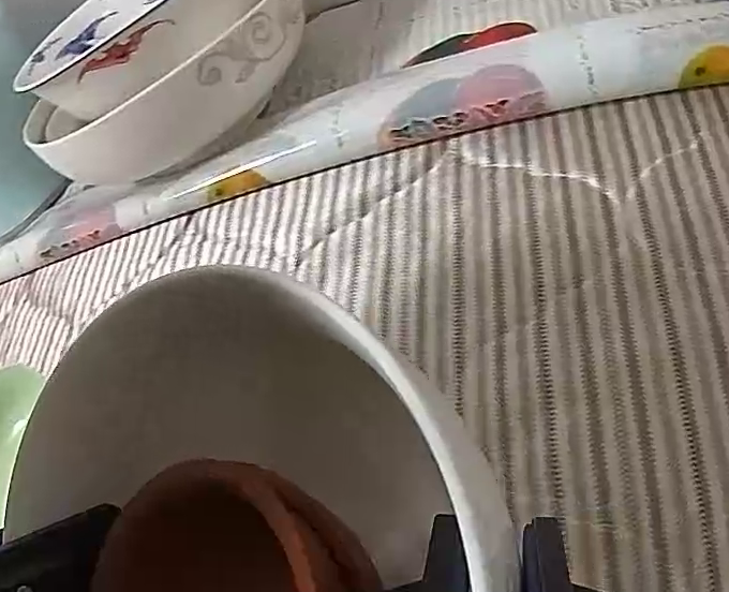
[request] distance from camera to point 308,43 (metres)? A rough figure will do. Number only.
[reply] 0.43
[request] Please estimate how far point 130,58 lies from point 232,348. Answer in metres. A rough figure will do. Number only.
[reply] 0.24
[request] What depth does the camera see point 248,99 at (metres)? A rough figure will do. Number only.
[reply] 0.35
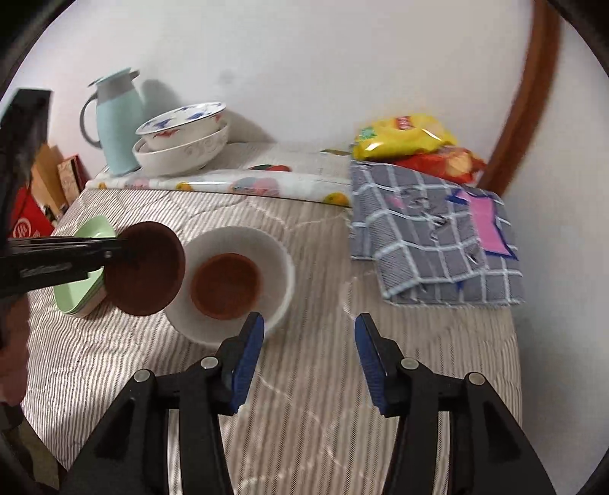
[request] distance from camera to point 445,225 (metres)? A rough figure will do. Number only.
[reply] 0.27
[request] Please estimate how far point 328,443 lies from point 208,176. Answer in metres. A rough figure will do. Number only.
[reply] 0.39
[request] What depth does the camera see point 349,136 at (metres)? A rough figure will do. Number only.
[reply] 0.43
